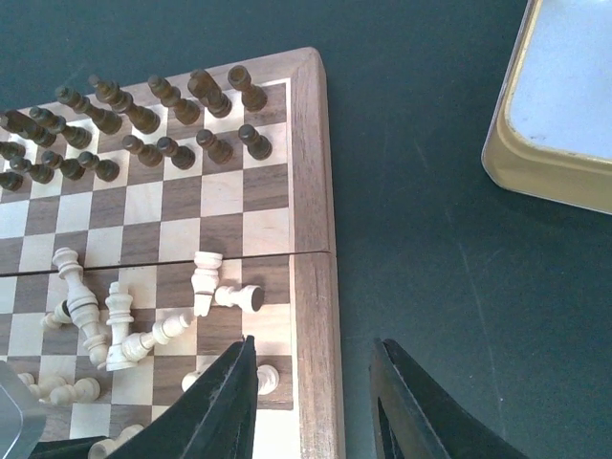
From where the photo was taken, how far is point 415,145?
24.5 centimetres

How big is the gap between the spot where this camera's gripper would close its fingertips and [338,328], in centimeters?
13.2

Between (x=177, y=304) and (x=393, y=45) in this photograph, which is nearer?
(x=177, y=304)

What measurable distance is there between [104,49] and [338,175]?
0.850 feet

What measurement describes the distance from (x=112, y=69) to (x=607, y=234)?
0.39 metres

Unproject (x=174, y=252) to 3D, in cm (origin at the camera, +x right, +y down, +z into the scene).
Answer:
(-8.4, 1.5, 24.7)

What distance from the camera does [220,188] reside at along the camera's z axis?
0.25 metres

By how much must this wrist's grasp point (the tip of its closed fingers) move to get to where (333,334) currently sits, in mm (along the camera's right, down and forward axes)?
(15, 25, 115)

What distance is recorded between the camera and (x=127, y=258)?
0.26m

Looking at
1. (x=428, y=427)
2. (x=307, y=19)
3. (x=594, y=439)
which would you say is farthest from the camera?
(x=307, y=19)

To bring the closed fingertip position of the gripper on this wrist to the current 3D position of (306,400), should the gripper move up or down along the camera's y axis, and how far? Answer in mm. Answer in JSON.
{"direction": "down", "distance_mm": 60}

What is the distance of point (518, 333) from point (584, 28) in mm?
194

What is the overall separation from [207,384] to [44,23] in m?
0.46

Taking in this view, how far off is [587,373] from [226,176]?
23.6 cm

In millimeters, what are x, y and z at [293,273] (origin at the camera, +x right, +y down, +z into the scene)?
(-5, 26, 223)

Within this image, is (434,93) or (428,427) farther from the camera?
(434,93)

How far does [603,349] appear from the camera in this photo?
0.20m

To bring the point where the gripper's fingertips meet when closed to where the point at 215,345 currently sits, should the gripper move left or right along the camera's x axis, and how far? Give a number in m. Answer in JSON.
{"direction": "left", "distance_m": 0.055}

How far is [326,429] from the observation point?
0.20m

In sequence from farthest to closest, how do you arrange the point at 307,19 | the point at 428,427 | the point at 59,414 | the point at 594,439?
the point at 307,19
the point at 59,414
the point at 594,439
the point at 428,427

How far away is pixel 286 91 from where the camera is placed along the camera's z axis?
252 mm

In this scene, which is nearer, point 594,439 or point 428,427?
point 428,427

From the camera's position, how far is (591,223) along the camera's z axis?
20.9 cm

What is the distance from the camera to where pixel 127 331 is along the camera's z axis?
235mm

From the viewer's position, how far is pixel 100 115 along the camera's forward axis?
0.27 metres

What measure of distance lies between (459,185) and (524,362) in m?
0.11

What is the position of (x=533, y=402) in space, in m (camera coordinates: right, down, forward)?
(0.124, 0.092, 0.199)
